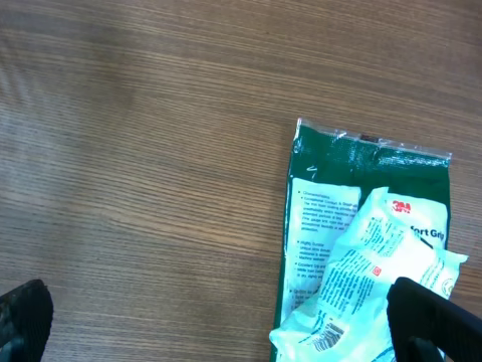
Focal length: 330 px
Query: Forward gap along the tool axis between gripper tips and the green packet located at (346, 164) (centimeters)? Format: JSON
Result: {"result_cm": 16.0}
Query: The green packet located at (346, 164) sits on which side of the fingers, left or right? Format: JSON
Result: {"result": "right"}
